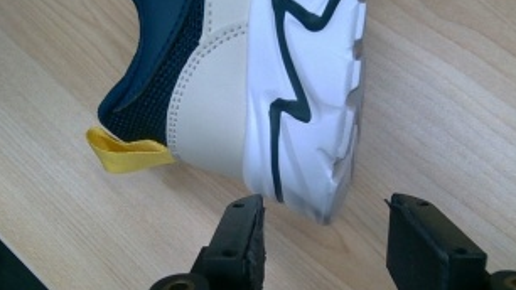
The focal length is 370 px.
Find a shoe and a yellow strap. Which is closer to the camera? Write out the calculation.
Shoe: pixel (235, 91), depth: about 12.2 cm
Yellow strap: pixel (127, 157), depth: about 15.1 cm
Depths: 12.2 < 15.1
Closer to the camera: shoe
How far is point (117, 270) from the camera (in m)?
0.188
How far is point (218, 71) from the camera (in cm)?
12.2
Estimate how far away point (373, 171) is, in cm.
18.5
